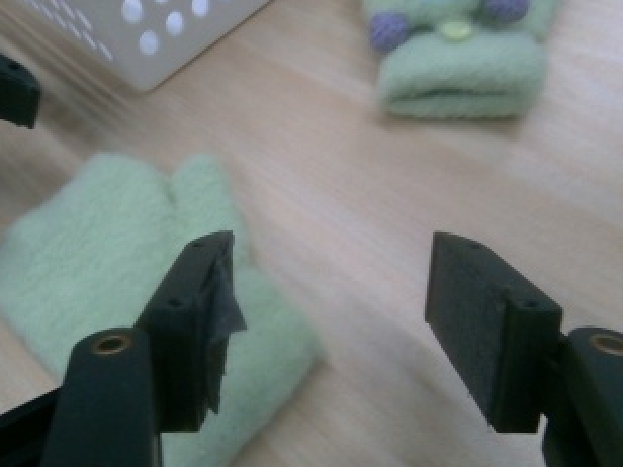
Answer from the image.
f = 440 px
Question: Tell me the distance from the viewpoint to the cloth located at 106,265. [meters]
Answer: 0.137

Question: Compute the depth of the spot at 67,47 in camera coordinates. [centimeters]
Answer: 23.4

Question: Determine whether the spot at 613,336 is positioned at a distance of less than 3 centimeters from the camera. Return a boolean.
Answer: False

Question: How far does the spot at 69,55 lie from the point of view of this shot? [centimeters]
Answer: 23.0

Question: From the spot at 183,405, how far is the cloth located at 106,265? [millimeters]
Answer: 83

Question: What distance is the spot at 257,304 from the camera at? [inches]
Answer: 5.3

